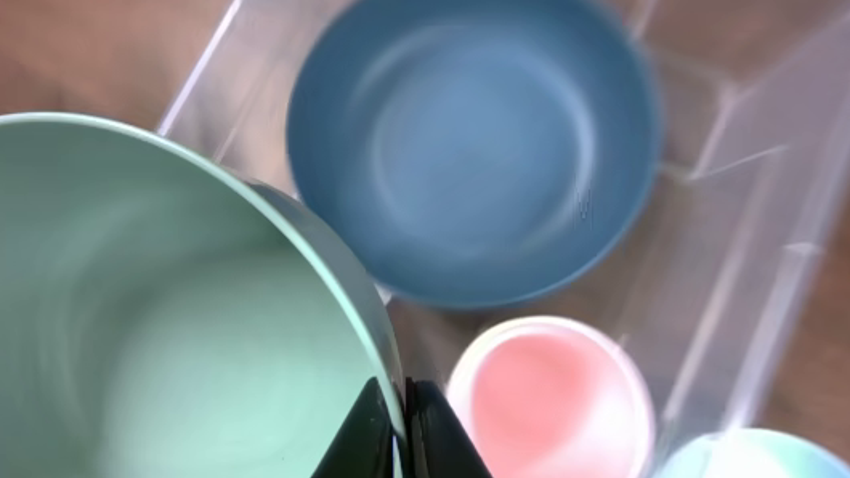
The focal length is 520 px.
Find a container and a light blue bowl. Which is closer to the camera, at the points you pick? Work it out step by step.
Container: pixel (767, 10), depth ≈ 28.4 cm
Light blue bowl: pixel (475, 133), depth ≈ 32.5 cm
Compare the depths: 28.4 < 32.5
Answer: container
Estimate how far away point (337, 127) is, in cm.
32.0
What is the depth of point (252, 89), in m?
0.387
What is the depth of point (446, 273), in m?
0.292
